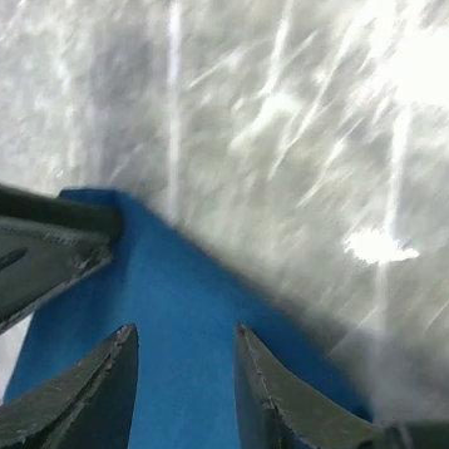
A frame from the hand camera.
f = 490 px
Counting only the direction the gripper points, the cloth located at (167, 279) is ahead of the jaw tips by 50 mm.
